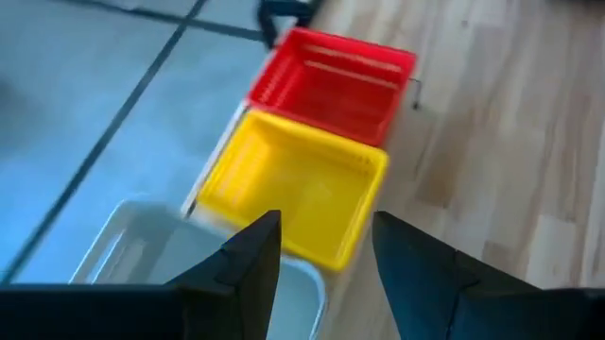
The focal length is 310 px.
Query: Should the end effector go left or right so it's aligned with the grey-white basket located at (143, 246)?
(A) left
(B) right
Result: (A)
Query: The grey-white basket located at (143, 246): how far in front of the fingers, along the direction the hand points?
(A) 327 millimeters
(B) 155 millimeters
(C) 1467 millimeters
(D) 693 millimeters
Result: (B)
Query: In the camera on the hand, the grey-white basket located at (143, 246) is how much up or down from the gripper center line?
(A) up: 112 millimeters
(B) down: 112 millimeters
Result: (B)
